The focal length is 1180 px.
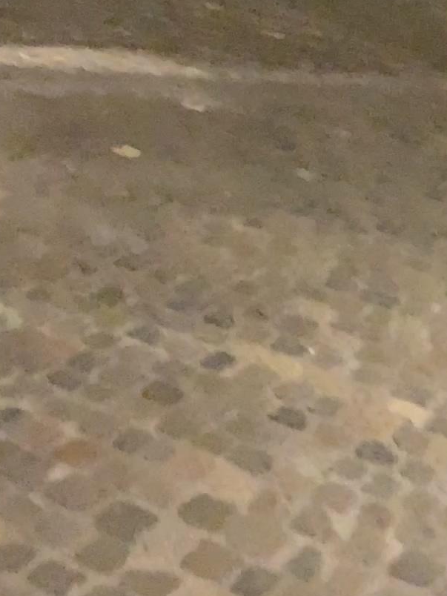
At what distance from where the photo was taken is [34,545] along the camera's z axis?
6.74 ft

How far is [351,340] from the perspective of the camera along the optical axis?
115 inches

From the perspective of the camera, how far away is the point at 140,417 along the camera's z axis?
247 centimetres

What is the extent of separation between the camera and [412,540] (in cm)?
219

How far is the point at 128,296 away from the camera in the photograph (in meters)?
2.98

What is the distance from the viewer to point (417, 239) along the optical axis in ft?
11.8

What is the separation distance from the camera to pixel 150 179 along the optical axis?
3.76m

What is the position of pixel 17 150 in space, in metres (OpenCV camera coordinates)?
(-0.67, -0.48, 3.85)

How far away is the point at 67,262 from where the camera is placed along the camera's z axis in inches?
123

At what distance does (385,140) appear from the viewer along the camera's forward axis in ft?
14.7
